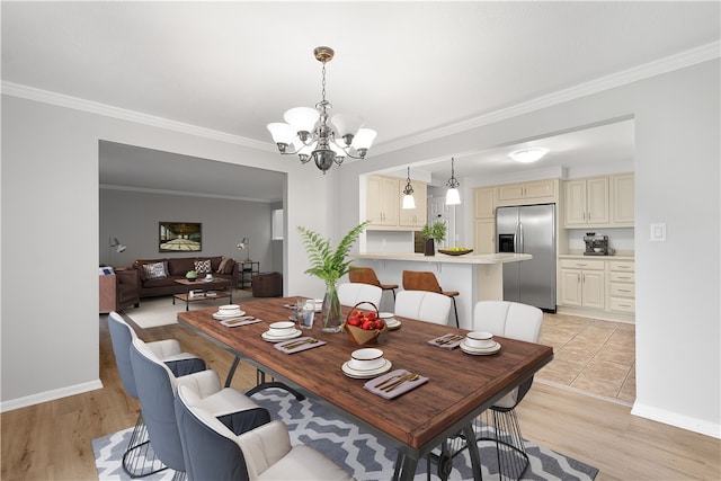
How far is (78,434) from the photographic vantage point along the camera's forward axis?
2271 mm

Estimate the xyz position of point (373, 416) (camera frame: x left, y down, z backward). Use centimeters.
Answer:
(-4, 51, -103)

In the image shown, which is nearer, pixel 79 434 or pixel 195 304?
pixel 79 434

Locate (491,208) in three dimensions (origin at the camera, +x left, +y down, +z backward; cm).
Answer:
(-243, -58, -654)

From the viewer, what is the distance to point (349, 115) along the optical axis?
2102mm

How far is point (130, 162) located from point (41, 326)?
359 centimetres

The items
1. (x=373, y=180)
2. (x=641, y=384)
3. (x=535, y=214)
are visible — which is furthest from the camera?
(x=535, y=214)

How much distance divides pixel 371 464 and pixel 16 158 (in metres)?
3.32

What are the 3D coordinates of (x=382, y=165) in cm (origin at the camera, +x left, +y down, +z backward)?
(-27, -94, -438)

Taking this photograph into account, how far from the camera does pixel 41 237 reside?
2.77 meters

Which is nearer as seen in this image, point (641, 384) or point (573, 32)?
point (573, 32)

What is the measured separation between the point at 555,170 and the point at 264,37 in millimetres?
5173

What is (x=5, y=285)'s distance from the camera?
2.64 m

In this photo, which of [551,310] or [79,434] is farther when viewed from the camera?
[551,310]

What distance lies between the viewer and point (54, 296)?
112 inches

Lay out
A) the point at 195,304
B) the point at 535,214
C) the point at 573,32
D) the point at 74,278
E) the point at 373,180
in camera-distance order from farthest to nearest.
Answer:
the point at 195,304 → the point at 535,214 → the point at 373,180 → the point at 74,278 → the point at 573,32

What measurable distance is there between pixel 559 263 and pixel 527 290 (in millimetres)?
658

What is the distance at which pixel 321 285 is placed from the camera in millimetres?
4738

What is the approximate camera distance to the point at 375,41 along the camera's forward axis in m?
2.08

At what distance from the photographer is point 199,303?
7082 mm

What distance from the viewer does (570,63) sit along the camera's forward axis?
93.4 inches

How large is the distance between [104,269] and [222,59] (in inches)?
208

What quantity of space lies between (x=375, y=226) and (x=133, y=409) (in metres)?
3.40
